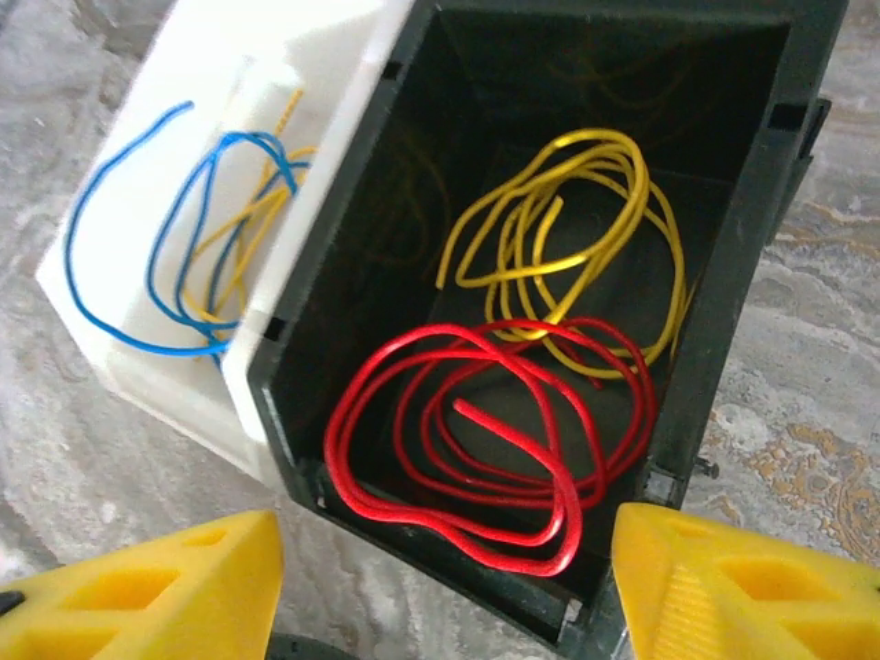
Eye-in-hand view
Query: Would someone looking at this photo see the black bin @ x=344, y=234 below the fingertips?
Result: No.
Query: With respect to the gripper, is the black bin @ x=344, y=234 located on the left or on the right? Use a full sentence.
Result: To grasp the black bin @ x=344, y=234, the jaws have to slide left.
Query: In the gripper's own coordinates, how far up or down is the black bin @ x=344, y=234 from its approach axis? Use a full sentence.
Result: In the tool frame, the up-or-down offset from the tool line to the black bin @ x=344, y=234 is 2.8cm up.
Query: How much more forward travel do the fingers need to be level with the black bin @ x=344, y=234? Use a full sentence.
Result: The gripper's remaining advance to be level with the black bin @ x=344, y=234 is 9.3cm.
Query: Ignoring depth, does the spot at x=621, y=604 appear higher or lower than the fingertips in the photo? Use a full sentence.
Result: The spot at x=621, y=604 is lower in the photo.
